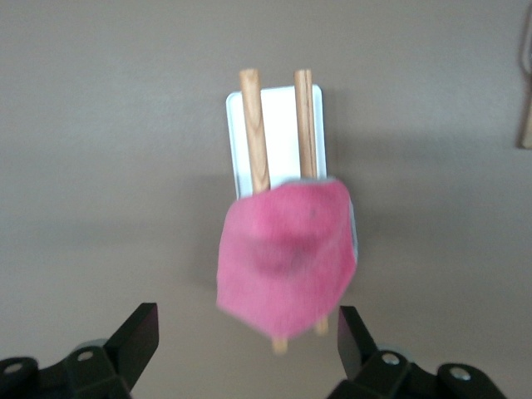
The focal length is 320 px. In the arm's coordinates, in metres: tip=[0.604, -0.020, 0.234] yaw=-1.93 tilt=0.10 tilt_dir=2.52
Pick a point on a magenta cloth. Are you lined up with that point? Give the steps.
Magenta cloth: at (287, 262)
Going straight down, the gripper lands at: (259, 256)
Gap right in the image ~ 0.023 m
Gap up in the image ~ -0.006 m
Image right, in the arm's axes = (cos(yaw), sin(yaw)) = (cos(-1.93), sin(-1.93)) = (-0.352, -0.936)
Image up, in the arm's axes = (-sin(yaw), cos(yaw)) = (0.936, -0.352)
Move = gap right * image right + gap up * image up = 0.023 * (-0.352, -0.936) + (-0.006) * (0.936, -0.352) = (-0.014, -0.019) m
New position = tip + move = (0.604, -0.020) + (-0.014, -0.019) = (0.590, -0.039) m
Distance to move = sqrt((-0.014)**2 + (-0.019)**2) = 0.024 m
Lined up (within 0.02 m)? 0.024 >= 0.02, so no
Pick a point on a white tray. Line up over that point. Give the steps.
White tray: at (279, 116)
Going straight down, the gripper lands at: (259, 256)
Gap right in the image ~ 0.019 m
Gap up in the image ~ 0.120 m
Image right, in the arm's axes = (cos(yaw), sin(yaw)) = (cos(-1.93), sin(-1.93)) = (-0.352, -0.936)
Image up, in the arm's axes = (-sin(yaw), cos(yaw)) = (0.936, -0.352)
Move = gap right * image right + gap up * image up = 0.019 * (-0.352, -0.936) + 0.120 * (0.936, -0.352) = (0.106, -0.060) m
New position = tip + move = (0.604, -0.020) + (0.106, -0.060) = (0.710, -0.080) m
Distance to move = sqrt(0.106**2 + (-0.060)**2) = 0.122 m
Lined up before the move (within 0.02 m)? 0.122 >= 0.02, so no
